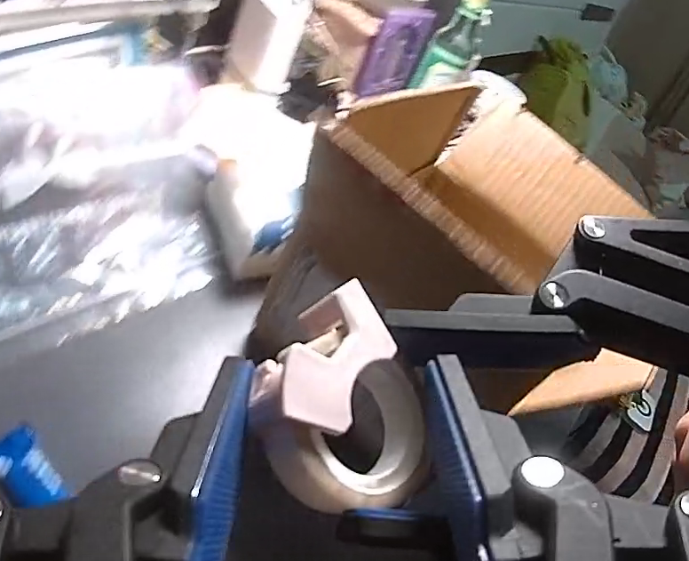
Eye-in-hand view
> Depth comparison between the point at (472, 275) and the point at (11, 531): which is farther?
the point at (472, 275)
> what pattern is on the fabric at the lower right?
dark and light stripes
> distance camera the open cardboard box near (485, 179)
36.4 cm
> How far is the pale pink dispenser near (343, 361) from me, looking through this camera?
12.0 cm
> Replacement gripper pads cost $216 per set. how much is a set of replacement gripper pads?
$216 per set
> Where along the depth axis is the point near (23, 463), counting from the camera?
23.7 cm
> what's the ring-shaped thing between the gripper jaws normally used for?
sticking or sealing things
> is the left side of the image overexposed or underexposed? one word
overexposed
